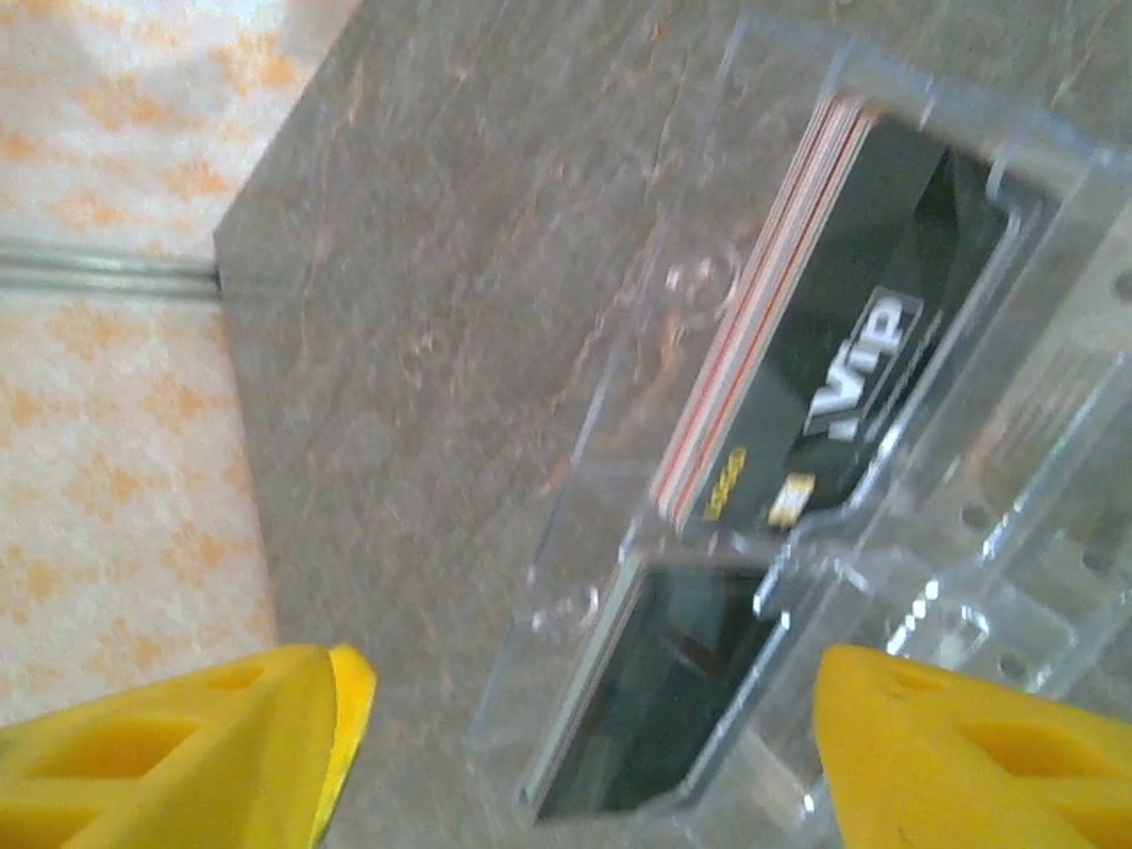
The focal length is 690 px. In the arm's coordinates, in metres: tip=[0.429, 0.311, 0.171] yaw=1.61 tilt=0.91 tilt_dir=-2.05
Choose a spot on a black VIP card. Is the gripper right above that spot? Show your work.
Black VIP card: at (674, 646)
Going straight down, the gripper lands at: (968, 524)
Error right in the picture ≈ -0.036 m
Error up in the picture ≈ -0.024 m
Picture right, in the arm's axes = (cos(yaw), sin(yaw)) = (cos(1.61), sin(1.61)) = (-0.039, 0.999)
Picture up, in the arm's axes = (-sin(yaw), cos(yaw)) = (-0.999, -0.039)
Move = error right × picture right + error up × picture up = -0.036 × (-0.039, 0.999) + (-0.024) × (-0.999, -0.039) = (0.025, -0.035) m
New position = tip + move = (0.429, 0.311) + (0.025, -0.035) = (0.454, 0.276) m
Distance to move = √(0.025² + (-0.035)²) = 0.043 m
Lined up (within 0.02 m)? 0.043 ≥ 0.02, so no
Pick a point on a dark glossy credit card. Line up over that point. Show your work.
Dark glossy credit card: at (881, 234)
Going straight down, the gripper lands at: (968, 524)
Error right in the picture ≈ 0.012 m (measured in the arm's xy plane; from this camera angle, the point appears left of the landing spot)
Error up in the picture ≈ 0.066 m
Picture right, in the arm's axes = (cos(yaw), sin(yaw)) = (cos(1.61), sin(1.61)) = (-0.039, 0.999)
Picture up, in the arm's axes = (-sin(yaw), cos(yaw)) = (-0.999, -0.039)
Move = error right × picture right + error up × picture up = 0.012 × (-0.039, 0.999) + 0.066 × (-0.999, -0.039) = (-0.066, 0.009) m
New position = tip + move = (0.429, 0.311) + (-0.066, 0.009) = (0.363, 0.320) m
Distance to move = √((-0.066)² + 0.009²) = 0.067 m
Lined up before moving (within 0.02 m)? 0.067 ≥ 0.02, so no
